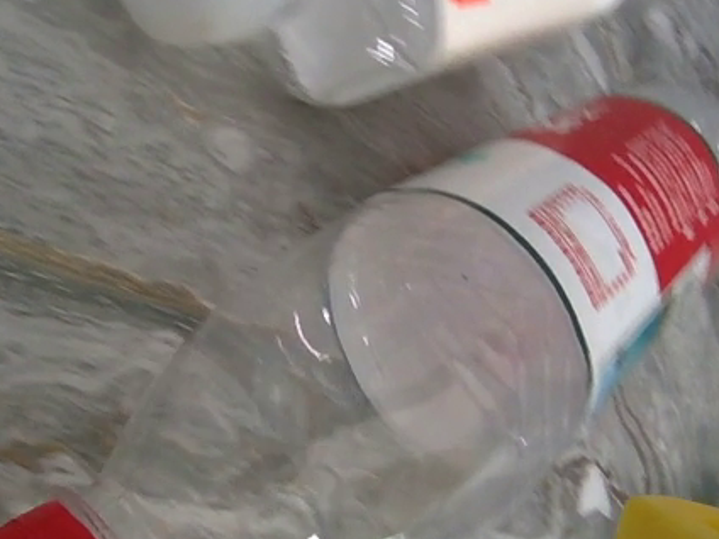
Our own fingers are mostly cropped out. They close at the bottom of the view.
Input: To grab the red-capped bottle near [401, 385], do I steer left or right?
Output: right
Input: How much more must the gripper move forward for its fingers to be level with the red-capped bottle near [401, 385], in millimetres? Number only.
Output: 26
